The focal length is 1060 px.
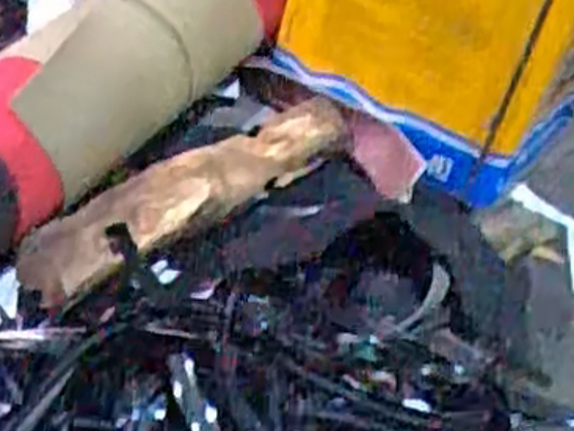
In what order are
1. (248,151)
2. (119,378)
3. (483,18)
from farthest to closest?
(483,18) > (248,151) > (119,378)

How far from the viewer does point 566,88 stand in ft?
3.172

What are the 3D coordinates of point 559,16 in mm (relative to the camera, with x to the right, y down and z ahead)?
(210, -155, 837)

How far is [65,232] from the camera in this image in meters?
0.759

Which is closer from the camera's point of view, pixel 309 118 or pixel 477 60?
pixel 309 118

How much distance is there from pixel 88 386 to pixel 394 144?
0.349 metres

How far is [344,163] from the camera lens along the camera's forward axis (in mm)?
888

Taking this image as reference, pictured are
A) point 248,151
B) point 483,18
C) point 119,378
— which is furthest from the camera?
point 483,18

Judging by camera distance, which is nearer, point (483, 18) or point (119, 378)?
point (119, 378)

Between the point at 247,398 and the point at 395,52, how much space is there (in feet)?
1.426

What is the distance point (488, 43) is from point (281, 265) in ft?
1.052

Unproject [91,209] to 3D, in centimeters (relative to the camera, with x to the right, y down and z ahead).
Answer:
(-14.2, -0.5, 76.7)

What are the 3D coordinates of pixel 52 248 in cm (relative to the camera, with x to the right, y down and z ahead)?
(-17.0, 2.4, 75.9)

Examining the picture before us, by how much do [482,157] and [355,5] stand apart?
0.572 feet

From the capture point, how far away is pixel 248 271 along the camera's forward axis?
30.80 inches

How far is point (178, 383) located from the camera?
2.162ft

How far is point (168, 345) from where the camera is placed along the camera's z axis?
0.661 m

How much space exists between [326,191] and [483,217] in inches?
5.19

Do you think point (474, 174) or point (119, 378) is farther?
point (474, 174)

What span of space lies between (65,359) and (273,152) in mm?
271

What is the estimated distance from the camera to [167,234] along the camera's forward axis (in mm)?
766

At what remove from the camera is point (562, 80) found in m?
0.947

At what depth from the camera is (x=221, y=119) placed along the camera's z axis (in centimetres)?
92.8
